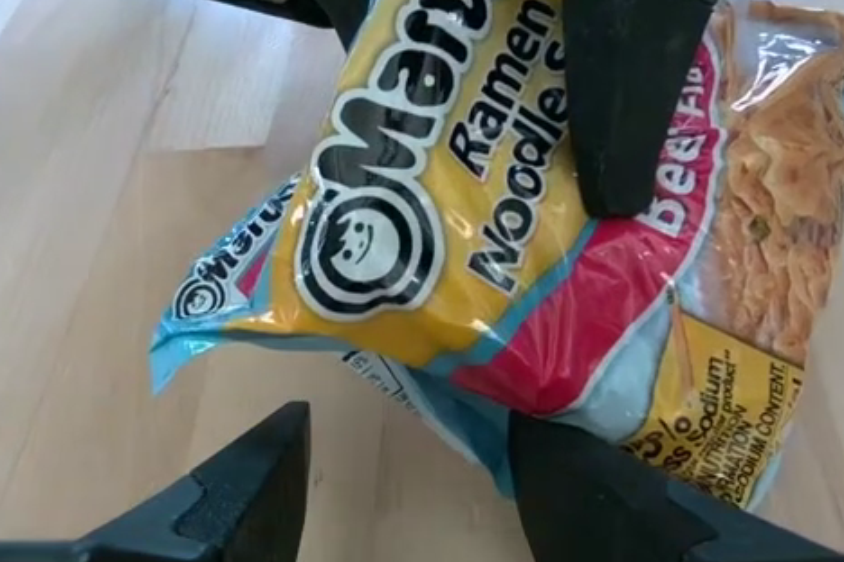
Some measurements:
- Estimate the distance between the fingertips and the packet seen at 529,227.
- ~4.2 cm.
